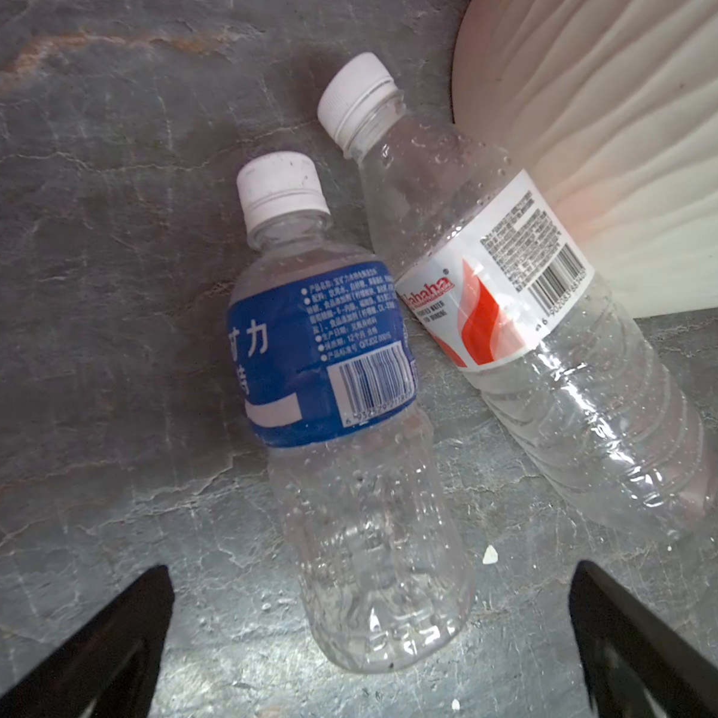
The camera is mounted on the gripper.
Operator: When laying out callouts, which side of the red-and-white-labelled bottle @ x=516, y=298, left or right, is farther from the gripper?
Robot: right
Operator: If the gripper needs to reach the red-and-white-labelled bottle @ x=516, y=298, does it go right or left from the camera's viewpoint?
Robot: right
